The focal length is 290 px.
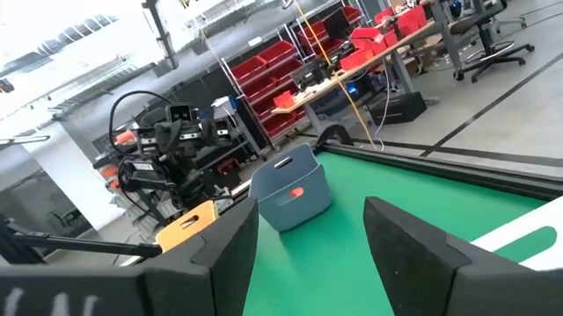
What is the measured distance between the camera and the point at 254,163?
394.9 cm

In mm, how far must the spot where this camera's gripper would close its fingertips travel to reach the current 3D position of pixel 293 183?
349

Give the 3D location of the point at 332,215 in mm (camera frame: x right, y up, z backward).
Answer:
(83, -95, -473)

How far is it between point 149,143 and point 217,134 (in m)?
0.127

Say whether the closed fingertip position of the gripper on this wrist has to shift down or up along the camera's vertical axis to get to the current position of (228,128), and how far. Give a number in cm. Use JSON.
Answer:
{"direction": "up", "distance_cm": 8.3}

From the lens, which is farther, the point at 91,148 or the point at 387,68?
the point at 91,148

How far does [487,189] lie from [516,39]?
389.0 centimetres

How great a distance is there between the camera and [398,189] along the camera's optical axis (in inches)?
17.27

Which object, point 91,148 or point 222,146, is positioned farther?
point 91,148

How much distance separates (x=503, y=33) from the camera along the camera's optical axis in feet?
11.078

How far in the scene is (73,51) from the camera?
10.992ft

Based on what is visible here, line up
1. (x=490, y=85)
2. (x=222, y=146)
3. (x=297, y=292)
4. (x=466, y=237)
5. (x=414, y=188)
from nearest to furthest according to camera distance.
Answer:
1. (x=466, y=237)
2. (x=297, y=292)
3. (x=414, y=188)
4. (x=222, y=146)
5. (x=490, y=85)

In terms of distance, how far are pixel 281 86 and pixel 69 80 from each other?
8.987ft

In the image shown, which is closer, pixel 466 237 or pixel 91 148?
pixel 466 237

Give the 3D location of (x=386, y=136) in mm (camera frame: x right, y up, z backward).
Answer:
(1022, 216, -2777)

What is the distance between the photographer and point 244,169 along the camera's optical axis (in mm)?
3948

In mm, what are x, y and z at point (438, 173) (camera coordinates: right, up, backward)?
(226, -22, -407)

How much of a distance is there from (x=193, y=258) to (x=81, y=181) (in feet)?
16.118

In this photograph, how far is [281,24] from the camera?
170.65 inches

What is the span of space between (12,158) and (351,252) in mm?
5109

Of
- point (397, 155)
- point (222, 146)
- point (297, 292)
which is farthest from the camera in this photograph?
point (222, 146)

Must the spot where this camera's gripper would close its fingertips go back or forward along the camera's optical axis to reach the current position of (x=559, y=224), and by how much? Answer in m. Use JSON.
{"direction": "forward", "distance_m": 0.083}

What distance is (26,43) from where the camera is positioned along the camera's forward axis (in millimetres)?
2927

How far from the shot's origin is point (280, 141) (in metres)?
4.050

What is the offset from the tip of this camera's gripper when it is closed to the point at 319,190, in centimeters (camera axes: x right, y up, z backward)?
(5.2, -3.4, -36.3)

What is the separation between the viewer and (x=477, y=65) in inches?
113.95

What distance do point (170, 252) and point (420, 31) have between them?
323.7 cm
